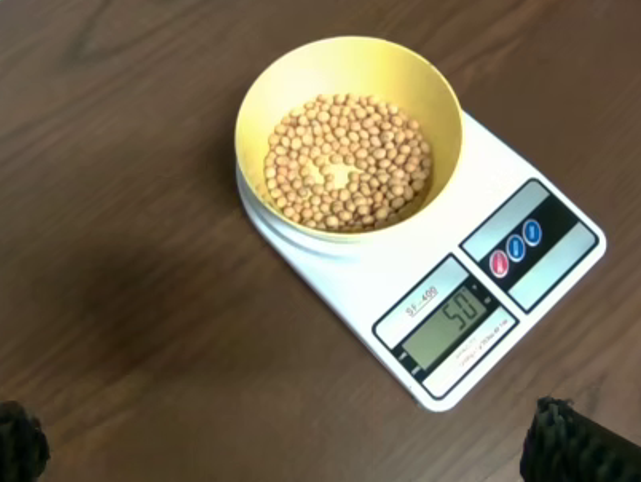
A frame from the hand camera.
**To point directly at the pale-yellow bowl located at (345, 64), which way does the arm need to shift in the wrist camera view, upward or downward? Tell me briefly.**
Up, in the camera frame.

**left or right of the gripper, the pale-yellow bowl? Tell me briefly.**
I'd say right.

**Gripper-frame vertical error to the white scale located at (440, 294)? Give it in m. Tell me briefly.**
Shift 0.081 meters down.

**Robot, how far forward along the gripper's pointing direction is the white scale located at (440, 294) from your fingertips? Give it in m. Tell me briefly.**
It's 0.189 meters.

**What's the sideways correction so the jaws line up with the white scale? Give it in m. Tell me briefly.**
0.089 meters right, approximately.

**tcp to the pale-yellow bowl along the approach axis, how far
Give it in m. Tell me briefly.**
It's 0.258 meters.

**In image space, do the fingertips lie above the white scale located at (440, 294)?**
No.

